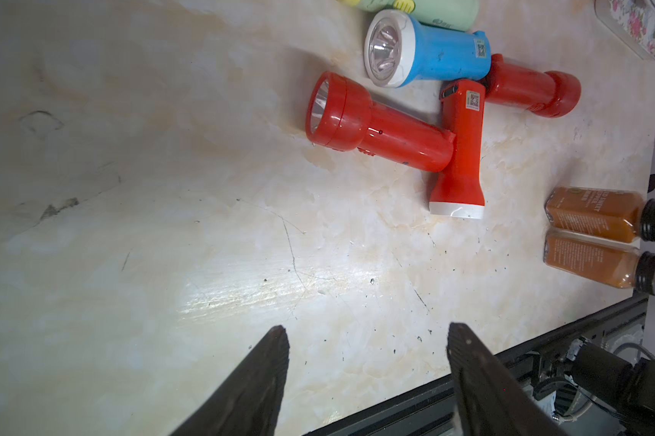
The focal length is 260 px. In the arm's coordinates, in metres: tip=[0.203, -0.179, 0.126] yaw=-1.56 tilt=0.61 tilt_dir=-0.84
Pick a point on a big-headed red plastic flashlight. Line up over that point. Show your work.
Big-headed red plastic flashlight: pixel (351, 122)
Going straight down, the gripper lands at: (295, 255)
Gap right in the picture ≈ 0.028 m
Gap up in the picture ≈ 0.091 m
Picture right, in the arm's axes = (cos(yaw), sin(yaw)) = (cos(-1.56), sin(-1.56)) = (0.011, -1.000)
Picture up, in the arm's axes = (-sin(yaw), cos(yaw)) = (1.000, 0.011)
Move = gap right × picture right + gap up × picture up = 0.028 × (0.011, -1.000) + 0.091 × (1.000, 0.011) = (0.091, -0.027) m
Target = tip + move = (0.203, -0.179) + (0.091, -0.027) = (0.294, -0.206) m
Length of the move = √(0.091² + (-0.027)²) = 0.095 m
Lined up to begin with (within 0.02 m)? 0.095 ≥ 0.02, so no
